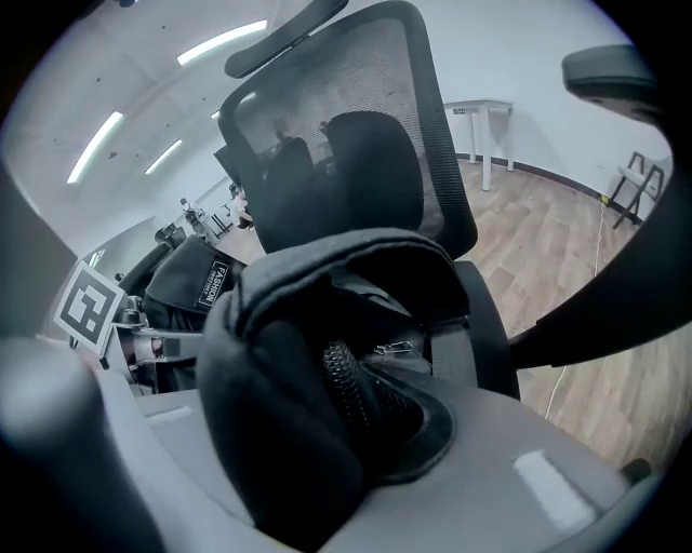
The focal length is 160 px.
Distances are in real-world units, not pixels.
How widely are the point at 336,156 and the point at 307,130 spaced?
0.274ft

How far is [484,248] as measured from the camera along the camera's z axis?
76.6cm

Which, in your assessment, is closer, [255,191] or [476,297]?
[476,297]

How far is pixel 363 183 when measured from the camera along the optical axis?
25.6cm

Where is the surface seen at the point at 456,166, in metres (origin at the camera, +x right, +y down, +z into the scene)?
(0.163, -0.163, 0.184)

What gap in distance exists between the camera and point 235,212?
265.7 cm

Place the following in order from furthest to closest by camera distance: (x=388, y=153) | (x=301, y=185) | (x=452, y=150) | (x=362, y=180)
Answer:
1. (x=301, y=185)
2. (x=362, y=180)
3. (x=388, y=153)
4. (x=452, y=150)

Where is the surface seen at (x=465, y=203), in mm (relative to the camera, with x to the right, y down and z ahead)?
(185, -115, 206)

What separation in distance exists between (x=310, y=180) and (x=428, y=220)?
0.228 metres

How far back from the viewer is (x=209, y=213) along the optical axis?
3911 mm

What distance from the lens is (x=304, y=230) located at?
34.1 cm

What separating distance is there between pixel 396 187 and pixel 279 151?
0.816 feet

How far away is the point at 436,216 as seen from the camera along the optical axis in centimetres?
24.2

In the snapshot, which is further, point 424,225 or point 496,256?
point 496,256

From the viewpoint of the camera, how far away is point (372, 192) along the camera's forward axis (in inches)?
10.23

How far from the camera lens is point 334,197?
285 millimetres

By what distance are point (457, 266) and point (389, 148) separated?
0.231 m
